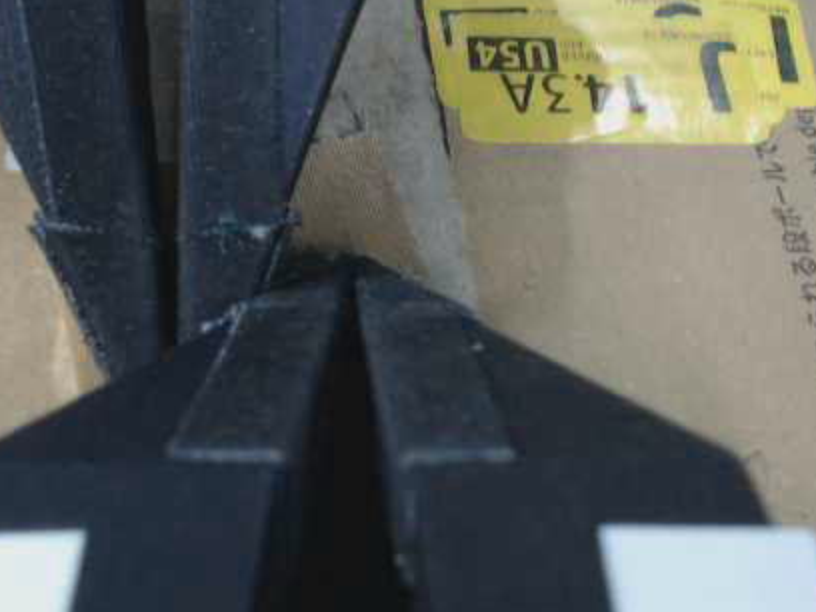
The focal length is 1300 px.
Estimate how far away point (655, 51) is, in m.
0.201
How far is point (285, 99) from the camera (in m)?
0.127
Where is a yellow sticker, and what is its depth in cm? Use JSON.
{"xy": [627, 63], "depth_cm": 19.8}
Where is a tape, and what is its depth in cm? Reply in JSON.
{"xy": [351, 201], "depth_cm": 17.7}
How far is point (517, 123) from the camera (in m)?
0.188
